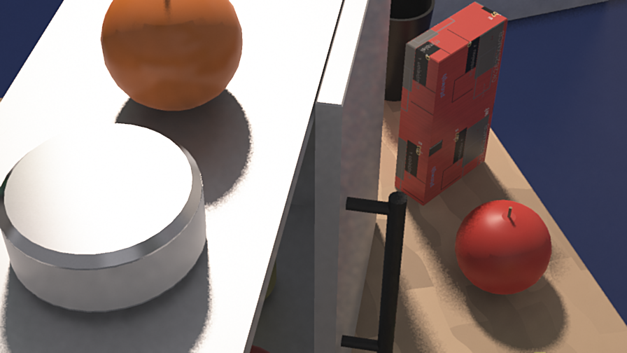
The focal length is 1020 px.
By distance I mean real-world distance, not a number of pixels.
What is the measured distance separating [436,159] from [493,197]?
7.7 centimetres

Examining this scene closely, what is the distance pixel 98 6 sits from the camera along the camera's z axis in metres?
0.576

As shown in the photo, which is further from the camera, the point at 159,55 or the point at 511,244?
the point at 511,244

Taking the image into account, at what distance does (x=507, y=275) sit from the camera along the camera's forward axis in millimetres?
810

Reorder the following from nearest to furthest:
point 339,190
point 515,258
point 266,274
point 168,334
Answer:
1. point 168,334
2. point 266,274
3. point 339,190
4. point 515,258

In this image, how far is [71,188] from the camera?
421mm

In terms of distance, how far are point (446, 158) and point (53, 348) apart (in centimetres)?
55.8

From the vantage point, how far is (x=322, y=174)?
550mm

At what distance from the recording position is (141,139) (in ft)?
1.453

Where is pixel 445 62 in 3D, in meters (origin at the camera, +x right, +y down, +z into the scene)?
(0.106, -0.092, 0.821)

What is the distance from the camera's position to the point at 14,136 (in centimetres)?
49.7

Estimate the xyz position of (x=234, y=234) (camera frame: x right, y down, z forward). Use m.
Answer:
(-0.035, 0.026, 0.450)

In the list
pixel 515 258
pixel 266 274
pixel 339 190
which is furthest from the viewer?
pixel 515 258

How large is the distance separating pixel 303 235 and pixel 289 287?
0.194 feet

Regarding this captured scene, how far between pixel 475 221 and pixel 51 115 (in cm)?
41.6

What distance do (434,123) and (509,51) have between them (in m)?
1.503

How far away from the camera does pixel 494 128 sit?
211.6 centimetres

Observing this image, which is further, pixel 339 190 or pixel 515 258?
pixel 515 258

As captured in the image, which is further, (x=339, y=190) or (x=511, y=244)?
(x=511, y=244)

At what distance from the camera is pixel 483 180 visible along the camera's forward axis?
37.51 inches

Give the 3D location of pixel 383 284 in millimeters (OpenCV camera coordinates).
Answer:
(44, 68, 644)

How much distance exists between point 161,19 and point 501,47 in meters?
0.471

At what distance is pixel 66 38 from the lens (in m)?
0.554
